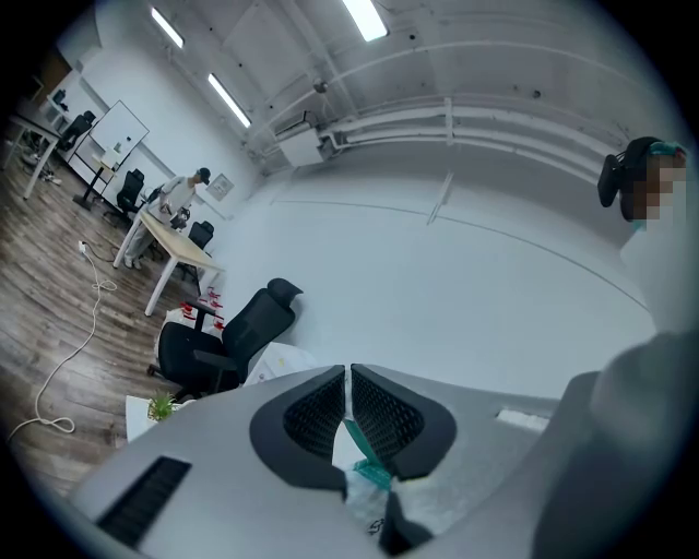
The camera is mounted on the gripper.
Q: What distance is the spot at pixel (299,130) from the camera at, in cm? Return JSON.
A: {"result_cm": 187.7}
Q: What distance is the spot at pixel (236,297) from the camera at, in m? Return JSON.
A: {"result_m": 1.736}
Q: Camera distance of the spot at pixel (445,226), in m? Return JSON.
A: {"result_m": 1.081}
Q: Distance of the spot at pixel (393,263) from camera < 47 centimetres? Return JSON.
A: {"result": false}
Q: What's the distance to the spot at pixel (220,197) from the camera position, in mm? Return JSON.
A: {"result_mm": 3239}
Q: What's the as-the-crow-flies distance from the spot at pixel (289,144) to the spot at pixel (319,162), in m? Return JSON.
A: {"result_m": 0.627}
